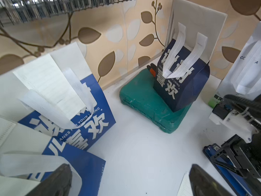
Could you tell me how far to the left or right the blue-and-white bag seen at 100,114 is from the fingers?
8.9 centimeters to the left
What is the full left/right, up/down, forward/back move of the jaws toward the receipt seen at 47,84?
17.4 centimeters to the left; 0.5 centimeters up; 18.0 centimeters forward
Is the small navy bag seen at 182,87 leftward or rightward of the gripper?
Right
